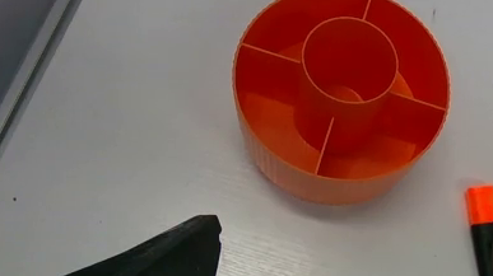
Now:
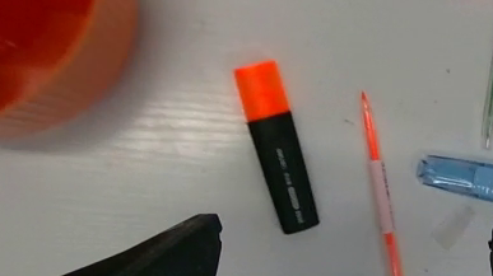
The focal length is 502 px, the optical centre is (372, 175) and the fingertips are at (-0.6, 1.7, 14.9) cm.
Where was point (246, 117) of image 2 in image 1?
[470, 221]
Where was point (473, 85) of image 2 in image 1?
out of view
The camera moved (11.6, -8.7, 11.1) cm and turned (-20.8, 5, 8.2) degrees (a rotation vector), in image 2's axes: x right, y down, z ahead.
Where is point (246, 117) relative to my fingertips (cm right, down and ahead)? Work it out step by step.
In image 1: (470, 221)
Lens distortion: small
Without the rotation = (470, 221) rotated by (20.8, -5, -8.2) degrees = (420, 24)
Disparity in x = 420 − 246 = 174 px
Pixels from centre = 420 − 372 = 48 px
Depth = (focal length × move right − pixels from centre × move ahead) ÷ disparity = (502 × 11.6 − 48 × 11.1) ÷ 174 = (5823.2 − 532.8) ÷ 174 = 5290.4 ÷ 174 = 30.4 cm
Right of the camera = (x − centre x) × depth ÷ focal length = (246 − 372) × 30.4 ÷ 502 = -7.6 cm
Down from the camera = (y − centre y) × depth ÷ focal length = (117 − 175) × 30.4 ÷ 502 = -3.5 cm
From the fingertips = (right, down, depth) − fingertips = (-7.6, -3.5, 30.4) − (-0.6, 1.7, 14.9) = (-7.0, -5.2, 15.5) cm
Would closing now pinch that exact spot? no
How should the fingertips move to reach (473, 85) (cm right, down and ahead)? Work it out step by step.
In image 1: out of view, so can't triangulate
Depth by eye ≈ 34.4 cm
Right of the camera = (x − centre x) × depth ÷ focal length = (473 − 372) × 34.4 ÷ 502 = 6.9 cm
Down from the camera = (y − centre y) × depth ÷ focal length = (85 − 175) × 34.4 ÷ 502 = -6.2 cm
From the fingertips = (right, down, depth) − fingertips = (6.9, -6.2, 34.4) − (-0.6, 1.7, 14.9) = (7.5, -7.9, 19.5) cm
Would closing now pinch that exact spot? no
